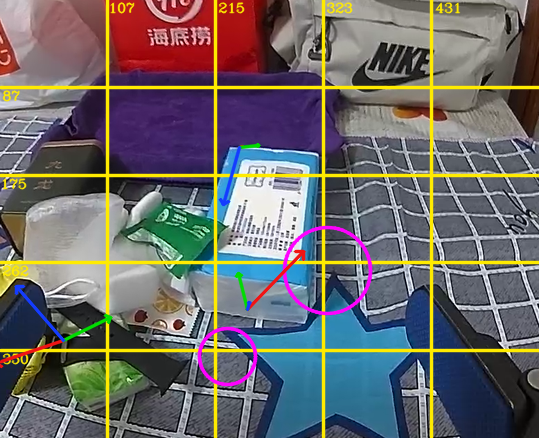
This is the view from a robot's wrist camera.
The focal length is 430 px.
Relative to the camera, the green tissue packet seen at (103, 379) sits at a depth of 27.6 centimeters.
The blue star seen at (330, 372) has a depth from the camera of 30.3 centimeters.
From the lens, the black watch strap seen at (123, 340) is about 29.1 centimeters away.
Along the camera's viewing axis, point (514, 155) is 49.3 centimeters out.
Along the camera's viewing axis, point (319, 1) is 52.7 centimeters out.
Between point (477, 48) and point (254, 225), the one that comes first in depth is point (254, 225).
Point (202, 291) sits 32.4 centimeters from the camera.
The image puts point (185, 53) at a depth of 57.9 centimeters.
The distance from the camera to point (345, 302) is 35.1 centimeters.
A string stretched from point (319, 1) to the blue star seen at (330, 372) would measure 46.6 centimeters.
